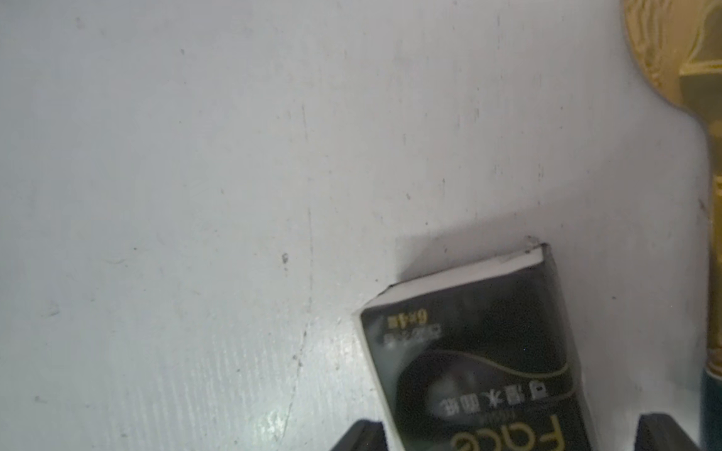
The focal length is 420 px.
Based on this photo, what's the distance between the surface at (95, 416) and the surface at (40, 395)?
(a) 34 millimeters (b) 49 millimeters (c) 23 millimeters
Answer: (c)
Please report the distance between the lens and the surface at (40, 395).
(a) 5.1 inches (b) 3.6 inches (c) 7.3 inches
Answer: (c)
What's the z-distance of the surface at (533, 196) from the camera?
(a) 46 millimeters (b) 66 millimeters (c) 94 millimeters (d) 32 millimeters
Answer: (c)
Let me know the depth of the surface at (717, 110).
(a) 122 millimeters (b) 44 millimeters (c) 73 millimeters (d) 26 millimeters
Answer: (c)
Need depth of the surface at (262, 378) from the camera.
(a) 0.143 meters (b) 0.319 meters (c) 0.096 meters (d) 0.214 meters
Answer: (a)
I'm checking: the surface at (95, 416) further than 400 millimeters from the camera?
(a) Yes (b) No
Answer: (b)
